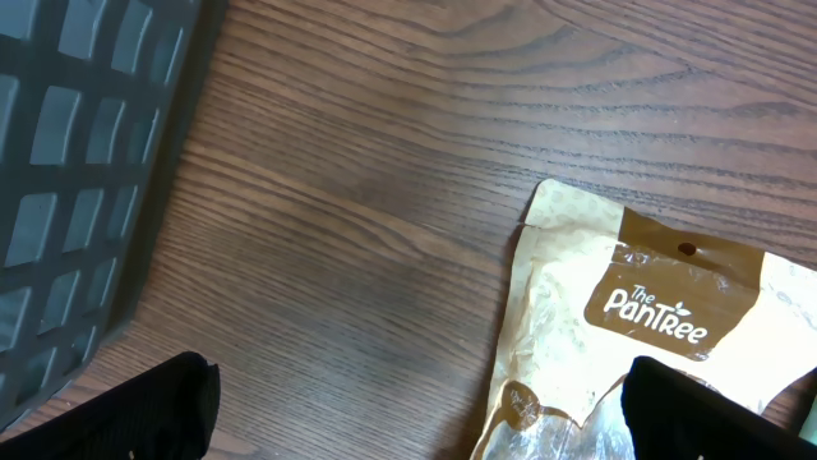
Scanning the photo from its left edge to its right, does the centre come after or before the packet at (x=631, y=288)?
Before.

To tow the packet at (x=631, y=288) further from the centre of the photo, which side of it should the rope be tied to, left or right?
Right.

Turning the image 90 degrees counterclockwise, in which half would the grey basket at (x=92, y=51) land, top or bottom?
Bottom.

